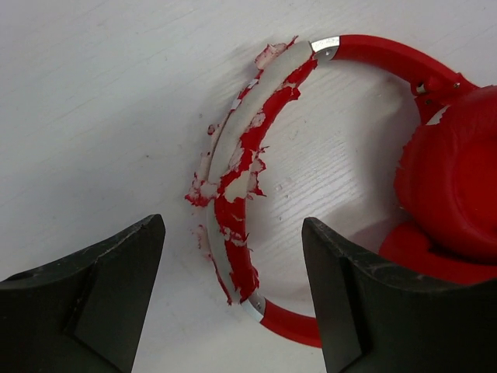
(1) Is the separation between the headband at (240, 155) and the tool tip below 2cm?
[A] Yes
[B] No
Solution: [B] No
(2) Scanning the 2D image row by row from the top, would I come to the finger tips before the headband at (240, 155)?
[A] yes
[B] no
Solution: [B] no
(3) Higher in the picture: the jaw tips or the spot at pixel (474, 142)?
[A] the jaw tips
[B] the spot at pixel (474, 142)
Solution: [B] the spot at pixel (474, 142)
